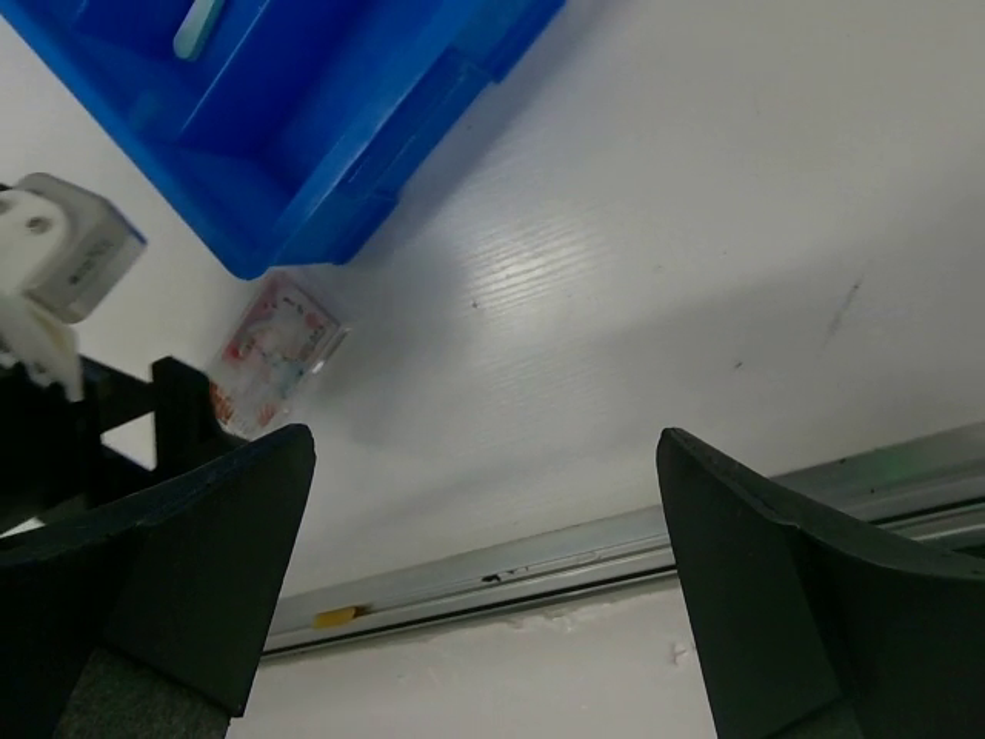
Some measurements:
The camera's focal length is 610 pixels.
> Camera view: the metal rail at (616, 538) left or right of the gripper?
Right
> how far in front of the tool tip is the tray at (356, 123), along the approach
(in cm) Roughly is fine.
About 16 centimeters
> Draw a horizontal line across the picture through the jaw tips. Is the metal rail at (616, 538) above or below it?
Below
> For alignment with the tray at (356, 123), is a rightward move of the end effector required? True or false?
False
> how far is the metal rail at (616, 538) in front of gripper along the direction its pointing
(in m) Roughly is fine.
About 0.06 meters
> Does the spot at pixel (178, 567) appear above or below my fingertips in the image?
Below
